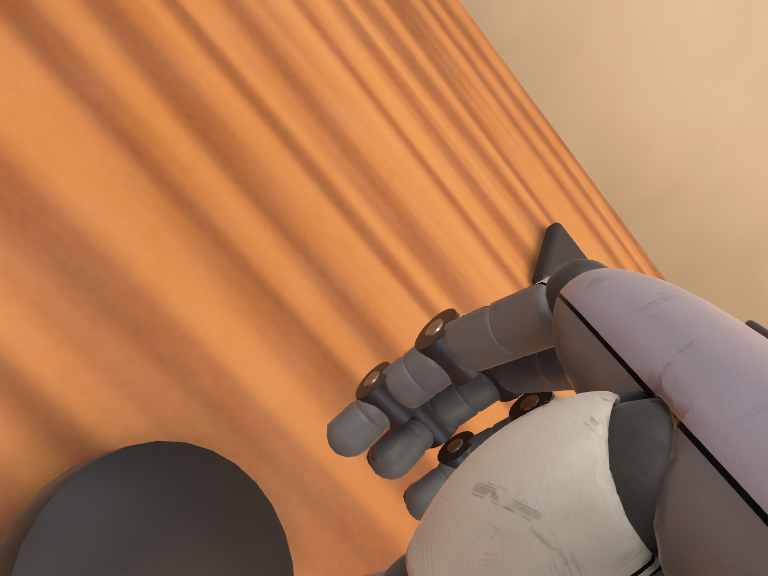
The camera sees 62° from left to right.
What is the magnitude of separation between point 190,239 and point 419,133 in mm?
237

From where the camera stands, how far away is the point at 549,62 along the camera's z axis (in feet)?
4.963

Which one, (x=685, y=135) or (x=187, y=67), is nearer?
(x=187, y=67)

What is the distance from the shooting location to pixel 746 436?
0.215 feet

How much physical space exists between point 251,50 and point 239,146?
76 millimetres

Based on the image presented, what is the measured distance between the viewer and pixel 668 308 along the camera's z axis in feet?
0.299

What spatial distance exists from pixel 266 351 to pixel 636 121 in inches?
57.79

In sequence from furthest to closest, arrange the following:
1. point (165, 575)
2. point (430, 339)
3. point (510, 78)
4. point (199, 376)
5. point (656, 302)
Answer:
point (510, 78) > point (199, 376) > point (165, 575) > point (430, 339) > point (656, 302)

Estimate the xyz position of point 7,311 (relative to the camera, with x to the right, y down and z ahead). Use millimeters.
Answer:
(-122, 8, 207)

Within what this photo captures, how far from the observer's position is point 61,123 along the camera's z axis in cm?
25.2

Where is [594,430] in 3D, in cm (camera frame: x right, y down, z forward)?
(2.5, 1.7, 7.7)

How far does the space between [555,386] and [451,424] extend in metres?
0.033

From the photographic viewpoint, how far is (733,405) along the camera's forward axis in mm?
70

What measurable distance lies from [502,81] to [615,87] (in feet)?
3.255

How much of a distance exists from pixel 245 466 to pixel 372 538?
0.223ft

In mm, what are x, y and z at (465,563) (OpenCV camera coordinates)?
(10, 35, 80)

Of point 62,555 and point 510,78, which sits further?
point 510,78

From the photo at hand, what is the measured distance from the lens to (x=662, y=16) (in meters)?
1.384

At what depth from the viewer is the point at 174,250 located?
0.867 ft

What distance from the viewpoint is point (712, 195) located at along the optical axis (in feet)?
5.107

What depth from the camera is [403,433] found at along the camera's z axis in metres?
0.164

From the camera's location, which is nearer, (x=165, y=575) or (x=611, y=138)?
(x=165, y=575)

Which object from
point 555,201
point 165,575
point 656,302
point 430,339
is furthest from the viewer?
point 555,201
